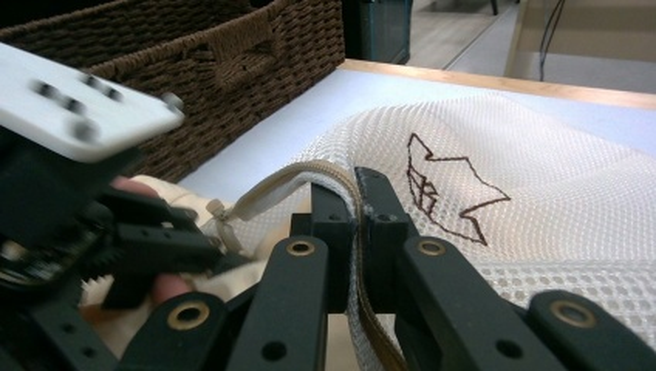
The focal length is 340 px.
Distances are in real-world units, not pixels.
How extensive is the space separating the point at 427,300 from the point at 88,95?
0.363 ft

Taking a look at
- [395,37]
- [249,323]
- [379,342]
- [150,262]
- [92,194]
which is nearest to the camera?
[249,323]

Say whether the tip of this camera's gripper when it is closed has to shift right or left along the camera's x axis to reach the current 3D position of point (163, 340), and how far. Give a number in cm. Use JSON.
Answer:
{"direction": "left", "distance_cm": 3.4}

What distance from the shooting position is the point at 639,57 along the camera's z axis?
108.1 cm

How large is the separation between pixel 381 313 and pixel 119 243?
0.115m

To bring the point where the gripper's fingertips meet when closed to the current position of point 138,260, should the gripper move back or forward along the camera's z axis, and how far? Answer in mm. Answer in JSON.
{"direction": "forward", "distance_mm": 36}

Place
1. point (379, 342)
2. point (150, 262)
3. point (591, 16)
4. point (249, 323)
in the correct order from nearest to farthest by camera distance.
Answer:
point (249, 323)
point (379, 342)
point (150, 262)
point (591, 16)

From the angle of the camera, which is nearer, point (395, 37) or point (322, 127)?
point (322, 127)

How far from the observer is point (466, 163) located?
8.96 inches

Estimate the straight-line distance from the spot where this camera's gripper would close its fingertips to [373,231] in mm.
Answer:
34

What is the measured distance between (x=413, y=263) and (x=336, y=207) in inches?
1.07

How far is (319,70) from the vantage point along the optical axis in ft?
1.445

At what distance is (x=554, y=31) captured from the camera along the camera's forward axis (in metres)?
1.163

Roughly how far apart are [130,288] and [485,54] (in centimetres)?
207.8

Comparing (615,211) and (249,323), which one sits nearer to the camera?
(249,323)

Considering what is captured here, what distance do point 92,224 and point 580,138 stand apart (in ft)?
1.016

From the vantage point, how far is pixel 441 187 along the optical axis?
0.705 ft

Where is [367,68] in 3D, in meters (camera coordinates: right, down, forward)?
(0.057, -0.166, 0.479)

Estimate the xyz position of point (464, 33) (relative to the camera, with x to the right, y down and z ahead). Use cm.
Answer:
(88.6, -98.1, 215.5)

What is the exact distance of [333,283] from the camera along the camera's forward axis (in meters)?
0.081

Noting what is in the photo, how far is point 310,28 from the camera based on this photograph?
39.9 centimetres

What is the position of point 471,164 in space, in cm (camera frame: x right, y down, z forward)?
(9.8, -1.4, 22.8)

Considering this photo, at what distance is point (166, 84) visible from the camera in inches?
10.92

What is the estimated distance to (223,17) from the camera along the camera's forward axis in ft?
1.797

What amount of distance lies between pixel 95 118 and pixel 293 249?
7.0cm

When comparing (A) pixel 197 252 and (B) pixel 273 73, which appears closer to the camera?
(A) pixel 197 252

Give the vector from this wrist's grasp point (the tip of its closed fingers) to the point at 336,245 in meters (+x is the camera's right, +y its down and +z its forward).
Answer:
(-0.007, 0.008, -0.032)
